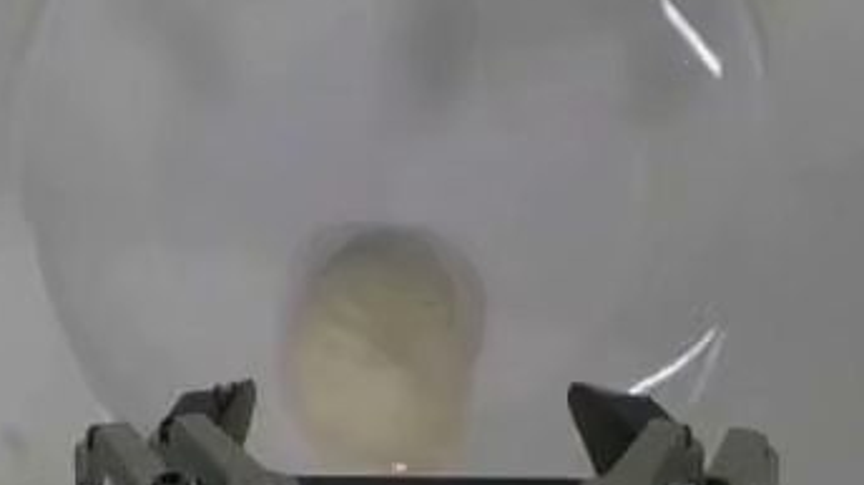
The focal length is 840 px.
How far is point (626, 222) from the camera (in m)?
0.37
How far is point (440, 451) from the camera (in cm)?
35.3
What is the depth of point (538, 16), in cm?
35.9
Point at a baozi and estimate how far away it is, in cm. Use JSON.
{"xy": [380, 343], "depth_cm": 34.0}
